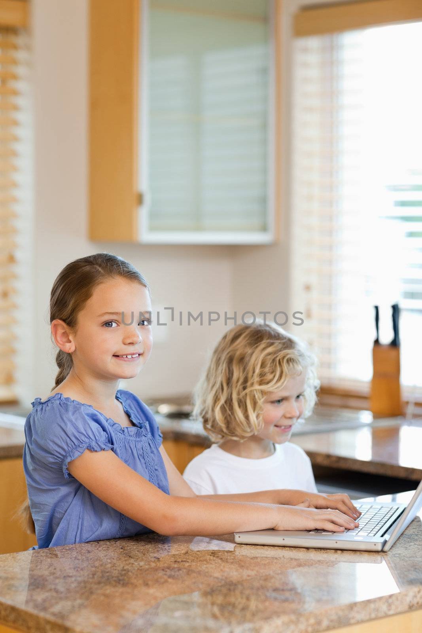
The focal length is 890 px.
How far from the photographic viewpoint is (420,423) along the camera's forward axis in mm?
2877

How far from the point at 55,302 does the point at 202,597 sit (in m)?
0.64

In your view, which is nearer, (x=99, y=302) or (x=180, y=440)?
(x=99, y=302)

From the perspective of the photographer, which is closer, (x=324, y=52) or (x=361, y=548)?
(x=361, y=548)

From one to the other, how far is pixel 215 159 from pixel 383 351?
35.8 inches

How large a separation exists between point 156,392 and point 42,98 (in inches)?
45.9

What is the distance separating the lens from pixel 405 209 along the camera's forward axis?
310 cm

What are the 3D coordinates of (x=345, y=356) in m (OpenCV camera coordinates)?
(0.50, 0.15, 3.28)

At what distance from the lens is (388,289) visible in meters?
3.15

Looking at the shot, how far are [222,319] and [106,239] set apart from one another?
76 centimetres

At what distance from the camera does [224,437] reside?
1950 mm

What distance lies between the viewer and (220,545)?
1.40 m

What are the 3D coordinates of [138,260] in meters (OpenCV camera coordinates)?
(-0.27, -0.21, 3.35)

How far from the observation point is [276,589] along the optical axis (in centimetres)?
116

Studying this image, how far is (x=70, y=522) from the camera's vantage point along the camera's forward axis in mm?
1488

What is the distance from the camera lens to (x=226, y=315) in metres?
3.65

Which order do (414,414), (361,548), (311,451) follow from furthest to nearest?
(414,414) > (311,451) > (361,548)

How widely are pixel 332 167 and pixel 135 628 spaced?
2.52 metres

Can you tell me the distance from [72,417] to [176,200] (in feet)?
5.79

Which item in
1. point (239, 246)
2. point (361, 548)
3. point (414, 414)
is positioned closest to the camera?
point (361, 548)

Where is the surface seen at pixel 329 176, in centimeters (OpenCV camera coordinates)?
(45, -52, 333)

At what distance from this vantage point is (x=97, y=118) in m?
3.08

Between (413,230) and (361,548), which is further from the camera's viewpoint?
(413,230)
